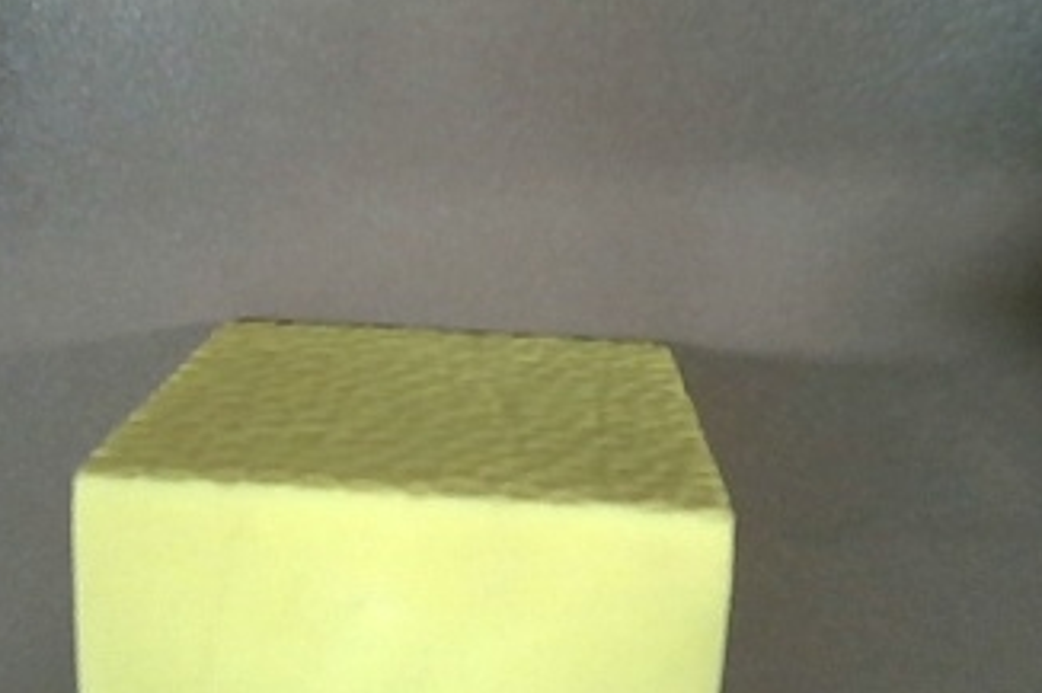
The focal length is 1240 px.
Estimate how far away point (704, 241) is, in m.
0.164
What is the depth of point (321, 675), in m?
0.115
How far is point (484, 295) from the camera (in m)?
0.167
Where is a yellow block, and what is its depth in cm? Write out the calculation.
Position in the image: (404, 573)
Opposite edges: (81, 688), (717, 688)
Size in the image = 717 - 81 = 636 px
True size ≈ 6.0 cm
Distance = focal length · true size / size in the image = 1240 · 6.0 / 636 = 11.7 cm
